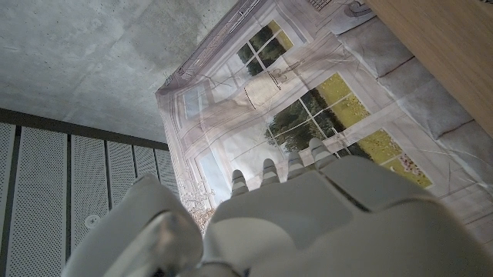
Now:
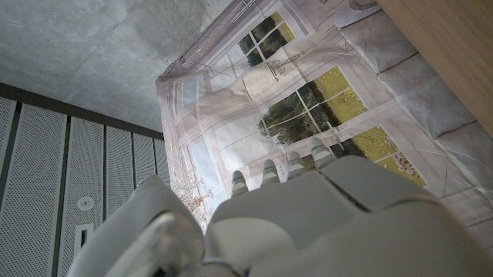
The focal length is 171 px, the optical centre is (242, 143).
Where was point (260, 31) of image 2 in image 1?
[258, 40]
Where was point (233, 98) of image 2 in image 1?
[237, 109]
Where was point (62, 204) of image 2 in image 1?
[70, 224]
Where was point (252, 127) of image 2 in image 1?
[259, 137]
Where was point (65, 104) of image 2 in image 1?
[65, 123]
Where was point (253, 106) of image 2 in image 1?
[257, 115]
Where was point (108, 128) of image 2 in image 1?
[109, 142]
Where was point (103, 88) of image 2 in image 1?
[102, 104]
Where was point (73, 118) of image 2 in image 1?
[73, 136]
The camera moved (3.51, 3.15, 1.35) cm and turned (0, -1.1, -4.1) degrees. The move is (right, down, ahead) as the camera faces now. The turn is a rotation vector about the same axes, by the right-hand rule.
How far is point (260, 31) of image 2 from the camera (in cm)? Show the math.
Same point in image 1: (258, 40)
Lens distortion: small, but non-square pixels can throw off triangulation
Depth by eye ≈ 68.9 cm
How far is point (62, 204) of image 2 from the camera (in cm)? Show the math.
Same point in image 1: (70, 224)
Lens distortion: small, but non-square pixels can throw off triangulation
Depth by eye ≈ 89.9 cm
